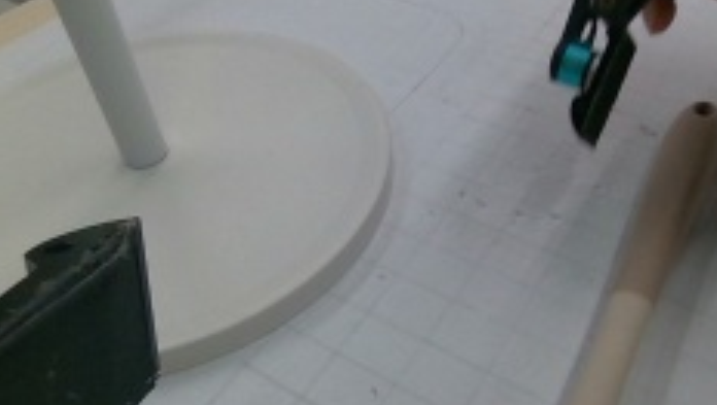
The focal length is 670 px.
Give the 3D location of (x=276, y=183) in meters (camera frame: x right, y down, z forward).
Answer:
(-0.033, -0.008, 0.278)

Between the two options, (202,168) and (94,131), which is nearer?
(202,168)

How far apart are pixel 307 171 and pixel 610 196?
0.415ft

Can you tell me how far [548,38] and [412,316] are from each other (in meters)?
0.203

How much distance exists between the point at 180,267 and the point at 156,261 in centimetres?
1.1

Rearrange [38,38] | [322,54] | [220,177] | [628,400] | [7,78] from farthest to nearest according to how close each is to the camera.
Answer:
[38,38] → [7,78] → [322,54] → [220,177] → [628,400]

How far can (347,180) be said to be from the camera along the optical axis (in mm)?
276

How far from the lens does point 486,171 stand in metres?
0.289

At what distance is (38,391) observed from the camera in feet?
0.221

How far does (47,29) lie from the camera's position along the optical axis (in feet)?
1.341

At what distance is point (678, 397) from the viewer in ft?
0.674

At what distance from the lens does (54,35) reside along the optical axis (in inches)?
15.83

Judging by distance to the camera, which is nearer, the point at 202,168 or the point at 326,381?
the point at 326,381

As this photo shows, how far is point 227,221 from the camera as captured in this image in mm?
264

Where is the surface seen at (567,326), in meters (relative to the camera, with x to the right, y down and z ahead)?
(0.073, 0.043, 0.228)

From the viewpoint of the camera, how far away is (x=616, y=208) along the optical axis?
267 millimetres

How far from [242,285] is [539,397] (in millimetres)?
108

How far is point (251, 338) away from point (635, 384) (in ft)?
0.421

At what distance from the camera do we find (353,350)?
0.228 metres

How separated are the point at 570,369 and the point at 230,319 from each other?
0.115 meters

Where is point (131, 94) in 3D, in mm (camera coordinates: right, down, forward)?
(-89, -43, 271)

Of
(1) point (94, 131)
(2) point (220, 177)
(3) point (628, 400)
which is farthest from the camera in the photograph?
(1) point (94, 131)

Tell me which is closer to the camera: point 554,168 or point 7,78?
point 554,168
